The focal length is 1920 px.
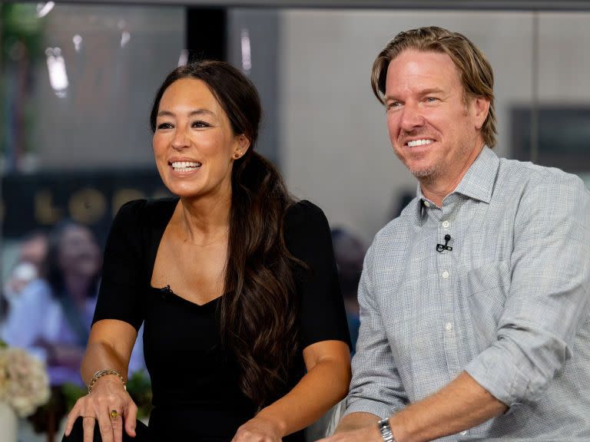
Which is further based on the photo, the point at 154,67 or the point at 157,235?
the point at 154,67

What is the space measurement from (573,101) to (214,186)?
4.26 meters

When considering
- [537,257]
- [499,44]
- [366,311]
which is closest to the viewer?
[537,257]

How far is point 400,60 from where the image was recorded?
4.22 m

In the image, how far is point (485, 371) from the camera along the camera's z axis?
3.53 metres

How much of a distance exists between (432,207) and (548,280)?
656mm

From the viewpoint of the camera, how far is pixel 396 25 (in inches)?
342

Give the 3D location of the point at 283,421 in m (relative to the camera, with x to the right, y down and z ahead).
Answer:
(-0.03, 0.43, 4.08)

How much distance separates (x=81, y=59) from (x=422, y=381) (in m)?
5.03

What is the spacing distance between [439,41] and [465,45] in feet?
0.23

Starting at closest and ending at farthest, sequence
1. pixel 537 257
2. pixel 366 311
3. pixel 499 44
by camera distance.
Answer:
pixel 537 257 < pixel 366 311 < pixel 499 44

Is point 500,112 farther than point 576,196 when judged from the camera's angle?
Yes

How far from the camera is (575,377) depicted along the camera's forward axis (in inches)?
153

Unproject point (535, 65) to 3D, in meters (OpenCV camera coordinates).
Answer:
(1.09, -0.70, 8.65)

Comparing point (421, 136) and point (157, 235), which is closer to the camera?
point (421, 136)

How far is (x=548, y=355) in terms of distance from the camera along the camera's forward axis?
3567mm

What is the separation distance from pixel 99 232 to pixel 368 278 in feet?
14.7

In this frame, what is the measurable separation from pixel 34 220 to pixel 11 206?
12 centimetres

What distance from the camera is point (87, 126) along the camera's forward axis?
880 cm

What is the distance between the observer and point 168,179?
15.3ft

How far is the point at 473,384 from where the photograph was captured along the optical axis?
354cm

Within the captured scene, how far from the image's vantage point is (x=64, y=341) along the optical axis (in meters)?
8.77

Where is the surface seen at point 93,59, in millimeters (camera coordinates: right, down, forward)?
(-926, -743, 8841)
